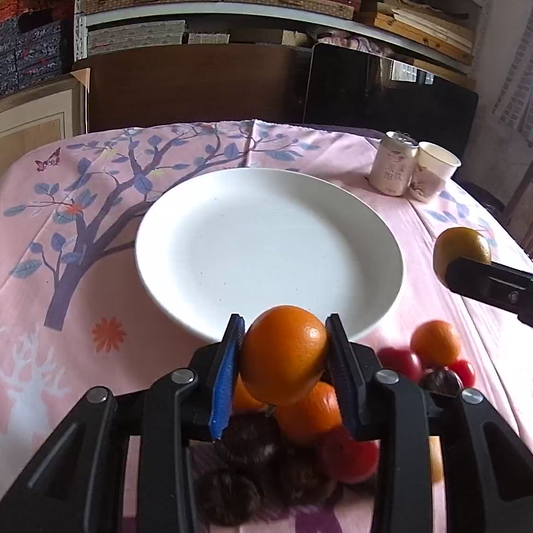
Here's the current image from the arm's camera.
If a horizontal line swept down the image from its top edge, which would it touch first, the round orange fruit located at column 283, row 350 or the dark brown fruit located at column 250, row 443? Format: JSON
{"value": "the round orange fruit"}
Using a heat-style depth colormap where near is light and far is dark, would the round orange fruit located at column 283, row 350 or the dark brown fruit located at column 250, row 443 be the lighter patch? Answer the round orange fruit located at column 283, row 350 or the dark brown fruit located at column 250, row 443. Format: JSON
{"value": "the round orange fruit"}
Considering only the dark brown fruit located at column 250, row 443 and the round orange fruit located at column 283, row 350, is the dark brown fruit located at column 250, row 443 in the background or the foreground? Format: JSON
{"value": "the background"}
